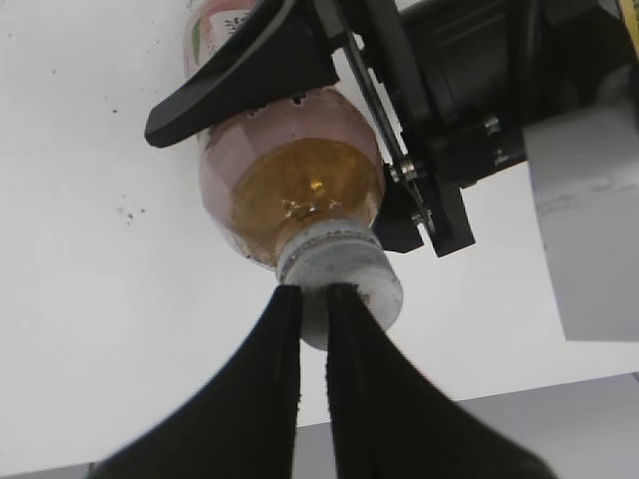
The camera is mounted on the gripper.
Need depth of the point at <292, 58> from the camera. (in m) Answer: 0.140 m.
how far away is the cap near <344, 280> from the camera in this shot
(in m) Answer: 0.115 m.
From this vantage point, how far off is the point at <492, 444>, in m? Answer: 0.061 m.
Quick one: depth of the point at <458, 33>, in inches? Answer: 5.5 in.
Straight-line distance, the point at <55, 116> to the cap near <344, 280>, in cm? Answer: 24.8 cm.
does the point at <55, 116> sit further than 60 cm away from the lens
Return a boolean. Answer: False
